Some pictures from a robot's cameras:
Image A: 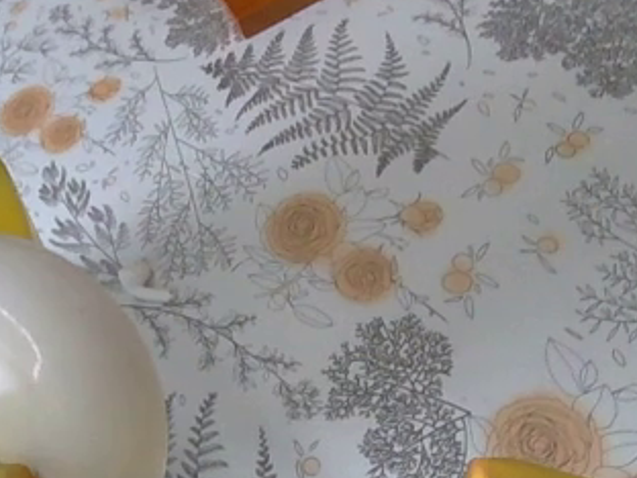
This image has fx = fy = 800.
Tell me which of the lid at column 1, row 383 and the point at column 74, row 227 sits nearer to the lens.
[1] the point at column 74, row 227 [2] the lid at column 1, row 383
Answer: [2] the lid at column 1, row 383
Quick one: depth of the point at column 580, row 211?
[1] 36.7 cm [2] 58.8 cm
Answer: [1] 36.7 cm
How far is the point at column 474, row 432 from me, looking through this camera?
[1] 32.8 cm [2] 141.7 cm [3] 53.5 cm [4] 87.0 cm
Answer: [1] 32.8 cm
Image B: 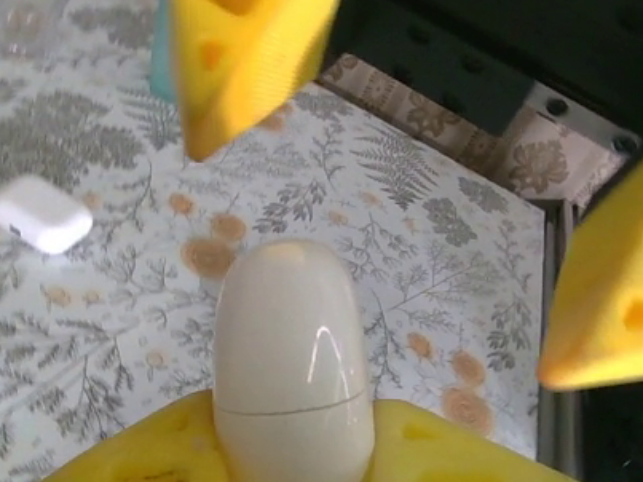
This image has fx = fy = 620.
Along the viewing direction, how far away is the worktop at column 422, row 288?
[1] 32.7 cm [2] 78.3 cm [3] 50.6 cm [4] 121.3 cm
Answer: [3] 50.6 cm
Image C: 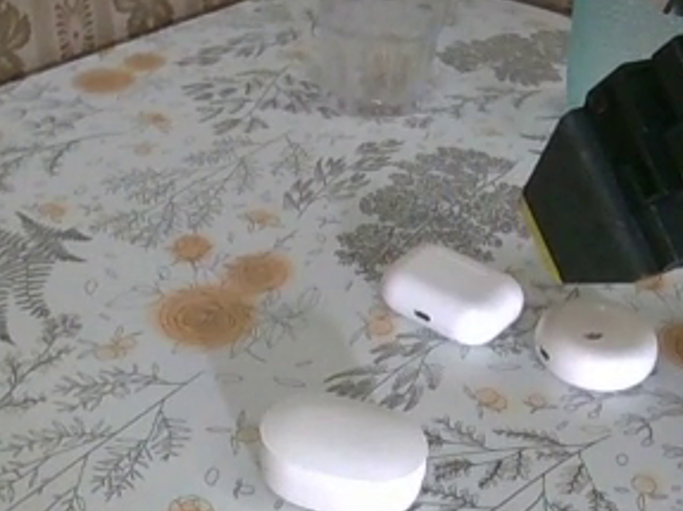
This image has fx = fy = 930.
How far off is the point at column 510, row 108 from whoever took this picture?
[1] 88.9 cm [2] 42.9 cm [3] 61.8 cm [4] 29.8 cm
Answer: [3] 61.8 cm
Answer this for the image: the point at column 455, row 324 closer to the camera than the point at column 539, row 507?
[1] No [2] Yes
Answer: [1] No
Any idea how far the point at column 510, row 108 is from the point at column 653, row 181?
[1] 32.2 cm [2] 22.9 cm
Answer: [1] 32.2 cm
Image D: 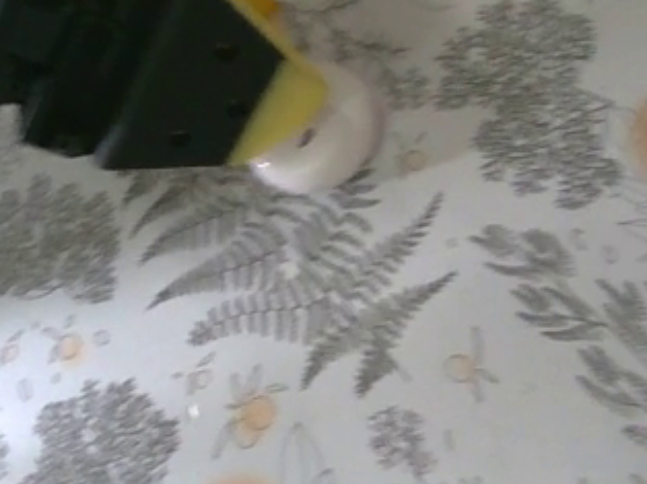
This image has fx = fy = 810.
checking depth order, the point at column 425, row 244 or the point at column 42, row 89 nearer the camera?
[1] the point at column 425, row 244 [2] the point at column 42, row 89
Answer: [2] the point at column 42, row 89
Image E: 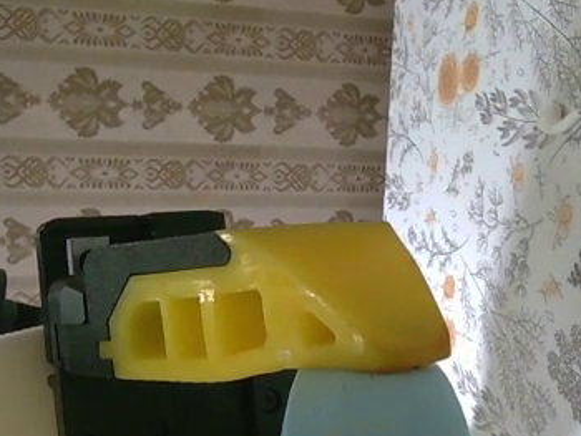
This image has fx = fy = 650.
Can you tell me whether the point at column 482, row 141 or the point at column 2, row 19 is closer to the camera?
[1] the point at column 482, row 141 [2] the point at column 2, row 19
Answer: [1] the point at column 482, row 141
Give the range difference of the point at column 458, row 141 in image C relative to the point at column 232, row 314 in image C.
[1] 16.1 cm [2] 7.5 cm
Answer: [1] 16.1 cm
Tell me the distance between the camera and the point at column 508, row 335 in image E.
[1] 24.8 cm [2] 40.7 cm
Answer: [2] 40.7 cm
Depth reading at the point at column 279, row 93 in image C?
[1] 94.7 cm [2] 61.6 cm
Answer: [2] 61.6 cm
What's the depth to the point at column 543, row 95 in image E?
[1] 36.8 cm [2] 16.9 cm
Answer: [1] 36.8 cm
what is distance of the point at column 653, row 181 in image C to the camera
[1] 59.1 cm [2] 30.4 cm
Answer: [2] 30.4 cm
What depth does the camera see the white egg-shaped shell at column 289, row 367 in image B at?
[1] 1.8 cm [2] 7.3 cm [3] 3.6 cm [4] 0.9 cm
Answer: [2] 7.3 cm
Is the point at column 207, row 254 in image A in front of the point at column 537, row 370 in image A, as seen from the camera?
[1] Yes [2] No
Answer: [2] No
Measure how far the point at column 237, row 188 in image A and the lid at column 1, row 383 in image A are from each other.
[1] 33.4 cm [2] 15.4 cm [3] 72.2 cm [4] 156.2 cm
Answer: [1] 33.4 cm
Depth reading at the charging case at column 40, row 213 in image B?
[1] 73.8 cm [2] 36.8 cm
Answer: [2] 36.8 cm
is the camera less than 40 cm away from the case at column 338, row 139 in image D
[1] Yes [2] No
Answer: [1] Yes
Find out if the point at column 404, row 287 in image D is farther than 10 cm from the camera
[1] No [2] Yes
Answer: [2] Yes
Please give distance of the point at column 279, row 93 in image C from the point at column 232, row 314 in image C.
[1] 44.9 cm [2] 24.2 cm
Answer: [2] 24.2 cm
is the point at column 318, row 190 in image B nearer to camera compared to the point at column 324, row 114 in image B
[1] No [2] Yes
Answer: [2] Yes
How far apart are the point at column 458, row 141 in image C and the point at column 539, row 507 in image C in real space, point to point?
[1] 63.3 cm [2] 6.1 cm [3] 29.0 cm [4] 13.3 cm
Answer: [3] 29.0 cm
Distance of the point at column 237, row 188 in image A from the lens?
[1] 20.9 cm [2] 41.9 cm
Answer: [2] 41.9 cm
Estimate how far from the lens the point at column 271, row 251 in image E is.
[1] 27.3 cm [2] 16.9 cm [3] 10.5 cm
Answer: [3] 10.5 cm
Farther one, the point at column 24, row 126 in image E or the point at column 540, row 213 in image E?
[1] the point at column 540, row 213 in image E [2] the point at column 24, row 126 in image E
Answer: [2] the point at column 24, row 126 in image E
